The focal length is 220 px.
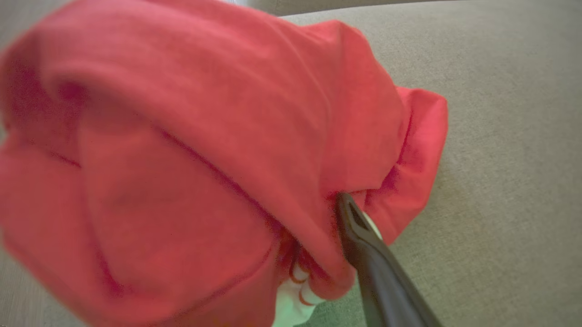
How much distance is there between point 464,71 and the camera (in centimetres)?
23.0

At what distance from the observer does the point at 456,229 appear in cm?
16.2

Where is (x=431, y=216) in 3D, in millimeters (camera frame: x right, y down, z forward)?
(104, 39, 165)

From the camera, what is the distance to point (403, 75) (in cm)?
22.7

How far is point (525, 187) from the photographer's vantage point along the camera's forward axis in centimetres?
18.4

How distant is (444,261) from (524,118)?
0.181m

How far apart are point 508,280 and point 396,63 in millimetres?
205

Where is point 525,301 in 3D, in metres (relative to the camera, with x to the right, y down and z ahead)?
(0.157, 0.092, 0.141)

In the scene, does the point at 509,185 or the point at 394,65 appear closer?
the point at 509,185

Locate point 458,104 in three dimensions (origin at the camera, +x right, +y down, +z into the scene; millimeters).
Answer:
(166, -58, 219)

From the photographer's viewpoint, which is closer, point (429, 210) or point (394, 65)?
point (429, 210)

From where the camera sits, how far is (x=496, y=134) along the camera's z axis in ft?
0.682

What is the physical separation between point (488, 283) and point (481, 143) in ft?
0.397

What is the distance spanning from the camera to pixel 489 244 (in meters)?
0.159

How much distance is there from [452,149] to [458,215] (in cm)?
6.2

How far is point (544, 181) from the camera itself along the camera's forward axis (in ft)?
0.620

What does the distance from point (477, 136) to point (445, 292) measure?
5.74 inches

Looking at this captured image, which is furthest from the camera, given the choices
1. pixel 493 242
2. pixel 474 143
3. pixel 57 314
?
pixel 474 143

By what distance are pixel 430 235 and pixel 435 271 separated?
24mm

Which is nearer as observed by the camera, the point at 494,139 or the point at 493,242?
the point at 493,242

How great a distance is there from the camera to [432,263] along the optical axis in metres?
0.149

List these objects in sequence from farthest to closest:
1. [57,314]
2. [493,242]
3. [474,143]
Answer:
[474,143]
[493,242]
[57,314]

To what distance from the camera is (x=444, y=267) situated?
14.9cm
